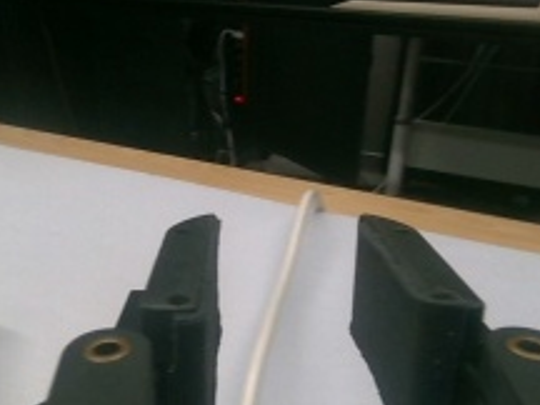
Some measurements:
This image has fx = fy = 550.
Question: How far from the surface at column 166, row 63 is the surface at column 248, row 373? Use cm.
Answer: 159.1cm

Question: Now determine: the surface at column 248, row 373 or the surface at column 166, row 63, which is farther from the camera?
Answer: the surface at column 166, row 63

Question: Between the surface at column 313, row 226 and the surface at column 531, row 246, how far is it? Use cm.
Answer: 17.3cm

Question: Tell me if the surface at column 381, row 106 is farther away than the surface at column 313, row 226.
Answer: yes

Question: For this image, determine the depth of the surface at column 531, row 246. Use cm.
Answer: 44.1cm

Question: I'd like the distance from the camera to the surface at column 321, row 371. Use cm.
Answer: 27.3cm

